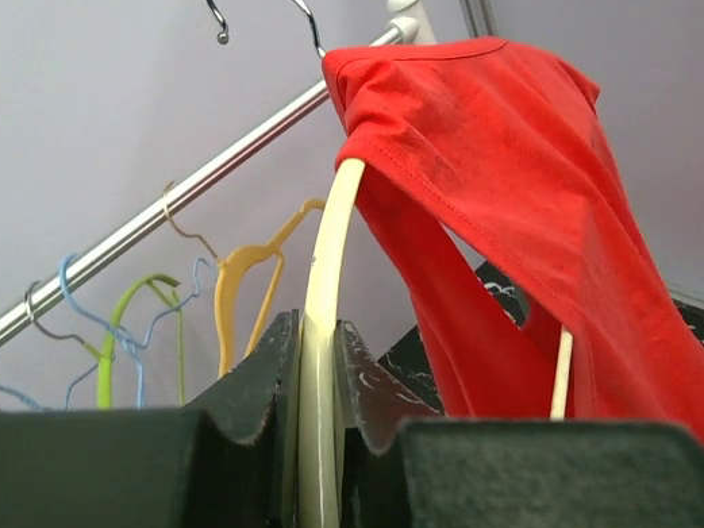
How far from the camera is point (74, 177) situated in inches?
22.73

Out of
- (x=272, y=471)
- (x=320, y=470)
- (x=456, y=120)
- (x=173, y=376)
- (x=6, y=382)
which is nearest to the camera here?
(x=272, y=471)

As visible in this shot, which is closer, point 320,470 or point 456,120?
point 320,470

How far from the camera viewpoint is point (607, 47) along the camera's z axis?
689mm

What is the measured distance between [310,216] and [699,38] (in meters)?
0.514

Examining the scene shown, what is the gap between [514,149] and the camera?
0.730ft

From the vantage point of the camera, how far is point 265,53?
652 mm

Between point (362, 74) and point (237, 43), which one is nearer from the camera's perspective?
point (362, 74)

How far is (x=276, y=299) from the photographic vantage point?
0.781 metres

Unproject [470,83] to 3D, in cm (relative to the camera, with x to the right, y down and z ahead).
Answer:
(4.9, -7.5, 22.0)

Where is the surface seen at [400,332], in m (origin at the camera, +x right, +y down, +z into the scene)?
(0.087, 0.124, 0.957)

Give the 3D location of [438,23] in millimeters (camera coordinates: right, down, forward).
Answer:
(127, -355, 779)

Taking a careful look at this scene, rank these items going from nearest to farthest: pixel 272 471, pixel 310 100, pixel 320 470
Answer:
pixel 272 471 < pixel 320 470 < pixel 310 100

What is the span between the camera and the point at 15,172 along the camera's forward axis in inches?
21.41

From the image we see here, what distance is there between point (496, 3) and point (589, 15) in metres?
0.145

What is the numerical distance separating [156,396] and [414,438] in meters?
0.759

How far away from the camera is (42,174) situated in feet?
1.833

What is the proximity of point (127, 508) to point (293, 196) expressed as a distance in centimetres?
72.2

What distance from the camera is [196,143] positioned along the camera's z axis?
642 millimetres

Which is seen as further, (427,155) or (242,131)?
(242,131)

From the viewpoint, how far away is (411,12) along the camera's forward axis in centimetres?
46.4

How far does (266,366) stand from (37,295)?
13.30 inches

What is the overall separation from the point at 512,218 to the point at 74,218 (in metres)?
0.542
